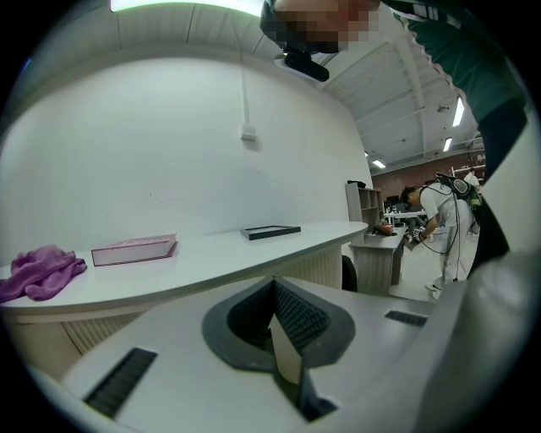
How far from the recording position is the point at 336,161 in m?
1.124

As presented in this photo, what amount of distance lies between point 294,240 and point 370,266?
1270 mm

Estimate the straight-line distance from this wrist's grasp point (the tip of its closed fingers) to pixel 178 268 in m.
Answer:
0.135

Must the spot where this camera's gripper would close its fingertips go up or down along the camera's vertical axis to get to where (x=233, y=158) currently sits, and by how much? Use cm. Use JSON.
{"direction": "up", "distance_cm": 36.0}

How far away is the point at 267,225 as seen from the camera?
708 mm

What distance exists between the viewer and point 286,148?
2.702ft

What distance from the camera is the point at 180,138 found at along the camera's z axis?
1.708ft

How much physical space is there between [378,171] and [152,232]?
7.165m

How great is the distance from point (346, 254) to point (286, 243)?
1175 mm

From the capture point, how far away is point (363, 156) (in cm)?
154.9

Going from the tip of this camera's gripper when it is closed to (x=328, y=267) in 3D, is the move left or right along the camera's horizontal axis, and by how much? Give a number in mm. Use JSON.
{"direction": "right", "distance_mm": 159}

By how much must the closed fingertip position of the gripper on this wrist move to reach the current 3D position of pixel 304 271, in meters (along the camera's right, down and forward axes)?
(0.080, 0.093, 0.192)

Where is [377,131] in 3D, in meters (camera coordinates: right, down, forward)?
(2.636, -2.042, 2.243)

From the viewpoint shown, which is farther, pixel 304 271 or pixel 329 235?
pixel 304 271

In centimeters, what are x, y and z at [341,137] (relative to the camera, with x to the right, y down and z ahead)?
(85.1, -91.5, 126.0)

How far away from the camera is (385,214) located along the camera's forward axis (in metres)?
2.780

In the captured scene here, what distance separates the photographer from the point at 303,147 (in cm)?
91.2

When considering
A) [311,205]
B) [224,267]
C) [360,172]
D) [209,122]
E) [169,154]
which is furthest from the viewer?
[360,172]

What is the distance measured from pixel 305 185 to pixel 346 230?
651 mm

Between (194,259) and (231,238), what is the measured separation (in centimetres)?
19.0

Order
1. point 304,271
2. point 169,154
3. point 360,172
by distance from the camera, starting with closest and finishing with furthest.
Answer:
1. point 304,271
2. point 169,154
3. point 360,172

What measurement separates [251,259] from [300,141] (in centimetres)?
100.0

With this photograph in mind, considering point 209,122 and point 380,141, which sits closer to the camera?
point 209,122

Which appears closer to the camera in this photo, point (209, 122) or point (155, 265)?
point (155, 265)

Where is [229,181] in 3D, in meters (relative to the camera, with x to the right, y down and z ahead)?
(-0.210, -0.172, 0.634)

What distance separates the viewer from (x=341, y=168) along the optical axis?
3.775ft

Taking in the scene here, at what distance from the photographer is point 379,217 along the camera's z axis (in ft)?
4.348
